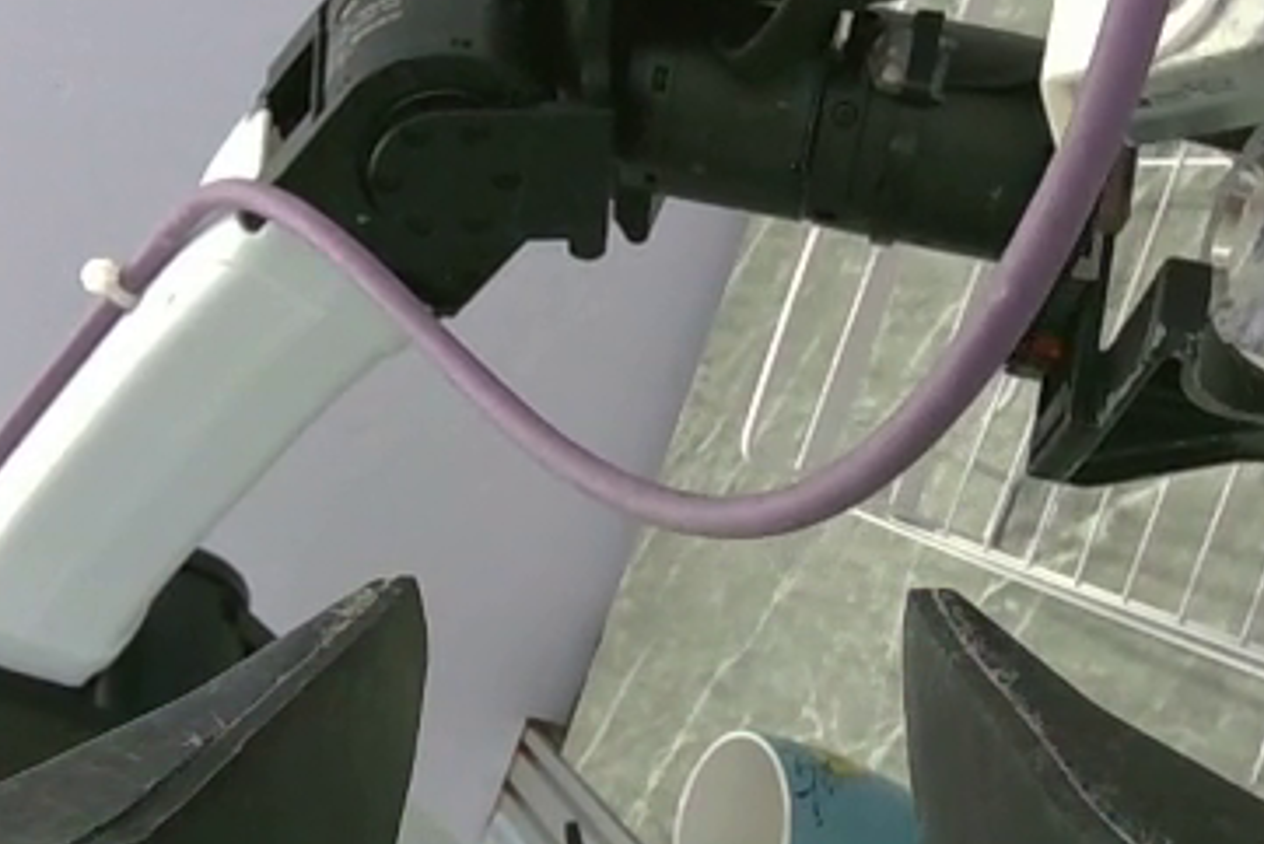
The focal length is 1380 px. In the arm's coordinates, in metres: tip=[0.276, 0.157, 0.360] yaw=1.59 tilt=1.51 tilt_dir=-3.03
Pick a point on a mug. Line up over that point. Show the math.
Mug: pixel (793, 842)
Where the gripper would land: right of the image
Offset right in the image: about -0.300 m
Offset up in the image: about 0.096 m
Image right, in the arm's axes = (cos(yaw), sin(yaw)) = (cos(1.59), sin(1.59)) = (-0.019, 1.000)
Image up, in the arm's axes = (-sin(yaw), cos(yaw)) = (-1.000, -0.019)
Move = offset right * image right + offset up * image up = -0.300 * (-0.019, 1.000) + 0.096 * (-1.000, -0.019) = (-0.090, -0.302) m
Target = tip + move = (0.276, 0.157) + (-0.090, -0.302) = (0.186, -0.145) m
Length of the move = sqrt((-0.090)^2 + (-0.302)^2) = 0.315 m
Lined up to begin with (within 0.02 m)? 0.315 >= 0.02, so no
